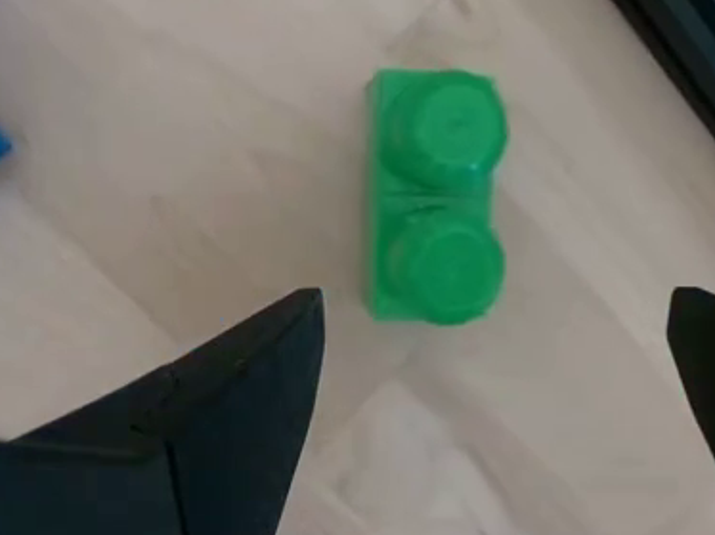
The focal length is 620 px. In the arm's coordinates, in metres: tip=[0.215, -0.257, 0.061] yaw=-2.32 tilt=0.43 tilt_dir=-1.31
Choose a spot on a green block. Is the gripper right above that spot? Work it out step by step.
Green block: at (436, 260)
Going straight down, the gripper lands at: (453, 288)
Offset right in the image: about -0.003 m
Offset up in the image: about 0.006 m
Image right, in the arm's axes = (cos(yaw), sin(yaw)) = (cos(-2.32), sin(-2.32)) = (-0.681, -0.732)
Image up, in the arm's axes = (-sin(yaw), cos(yaw)) = (0.732, -0.681)
Move = offset right * image right + offset up * image up = -0.003 * (-0.681, -0.732) + 0.006 * (0.732, -0.681) = (0.006, -0.002) m
Goal = tip + move = (0.215, -0.257) + (0.006, -0.002) = (0.221, -0.259) m
Distance to move = sqrt(0.006^2 + (-0.002)^2) = 0.006 m
Lined up (within 0.02 m)? 0.006 < 0.02, so yes
